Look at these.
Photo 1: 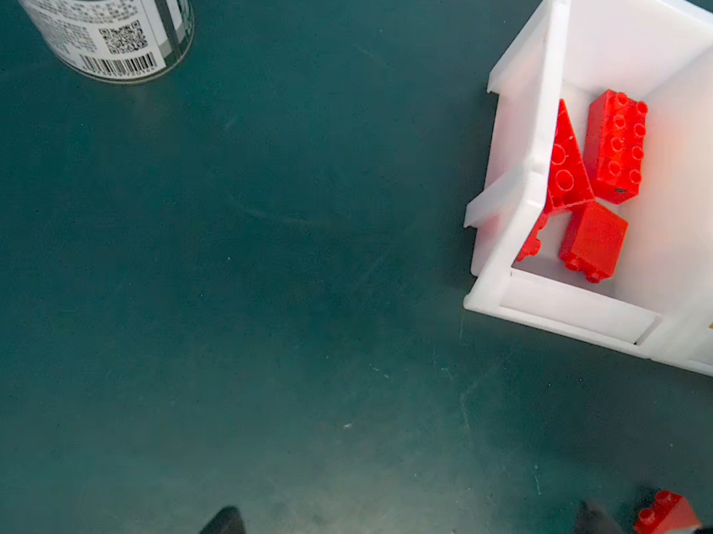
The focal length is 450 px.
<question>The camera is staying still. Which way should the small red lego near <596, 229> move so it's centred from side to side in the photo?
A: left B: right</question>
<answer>A</answer>
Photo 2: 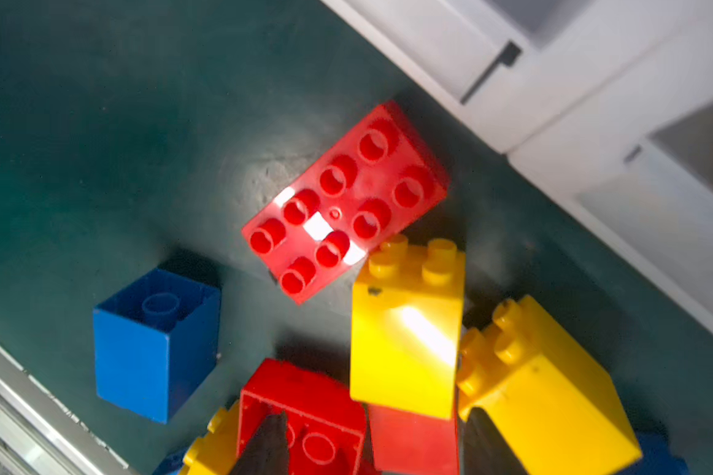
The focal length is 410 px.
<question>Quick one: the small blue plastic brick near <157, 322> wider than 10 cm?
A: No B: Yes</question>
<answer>A</answer>
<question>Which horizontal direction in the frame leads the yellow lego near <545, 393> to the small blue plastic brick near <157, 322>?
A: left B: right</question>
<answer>A</answer>
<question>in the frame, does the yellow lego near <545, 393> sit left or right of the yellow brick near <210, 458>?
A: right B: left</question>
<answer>A</answer>
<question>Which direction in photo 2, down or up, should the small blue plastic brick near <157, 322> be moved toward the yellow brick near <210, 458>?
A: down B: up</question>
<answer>A</answer>
